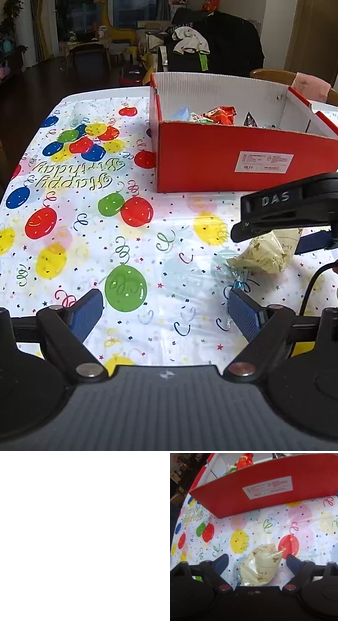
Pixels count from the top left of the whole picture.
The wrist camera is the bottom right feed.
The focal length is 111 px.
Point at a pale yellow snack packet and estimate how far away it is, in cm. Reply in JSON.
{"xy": [260, 570], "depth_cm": 12.3}
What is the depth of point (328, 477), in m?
0.142
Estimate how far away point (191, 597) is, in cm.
4.2
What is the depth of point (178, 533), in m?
0.319
